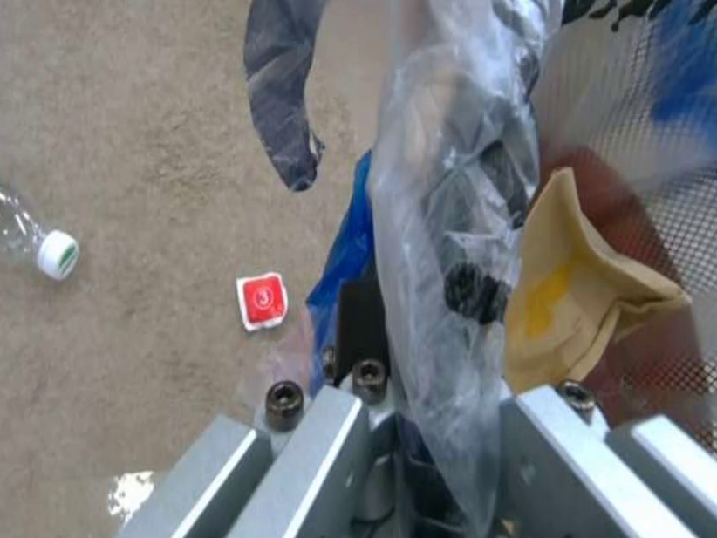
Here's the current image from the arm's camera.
How far is the spot at 17,112 from me, looking through this camera? 0.450 m
For this image, determine the depth of the spot at 531,330. 0.184 m
Depth estimate for the spot at 245,376, please. 0.418 m
Which has the lower depth value, the spot at 12,334 or the spot at 157,217? the spot at 12,334
Next: the spot at 211,247 or the spot at 597,205, which is closer to the camera? the spot at 597,205
Distance from the spot at 12,334 to the spot at 597,205? 0.466 m
